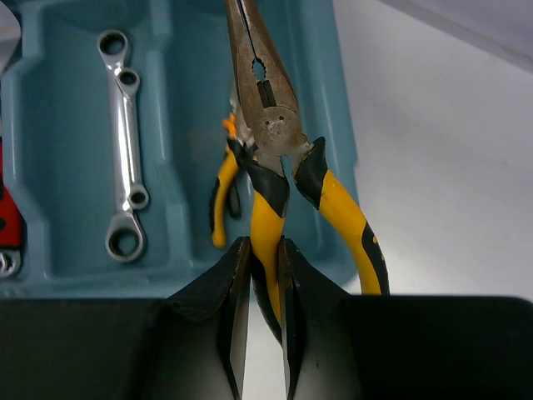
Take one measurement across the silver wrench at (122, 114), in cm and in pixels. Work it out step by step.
True size ≈ 22.8 cm
Edges: (119, 30), (129, 261)
Size in the image = √((129 − 119)² + (261 − 30)²) = 231 px
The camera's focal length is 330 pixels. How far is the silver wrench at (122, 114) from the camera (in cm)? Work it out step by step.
Distance from the camera = focal length × true size ÷ size in the image = 330 × 22.8 ÷ 231 = 32.6 cm
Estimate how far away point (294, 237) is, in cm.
26.6
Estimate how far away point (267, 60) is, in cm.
11.7
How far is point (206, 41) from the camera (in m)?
0.325
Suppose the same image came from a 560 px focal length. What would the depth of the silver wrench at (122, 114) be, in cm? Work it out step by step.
Distance from the camera = focal length × true size ÷ size in the image = 560 × 22.8 ÷ 231 = 55.3 cm
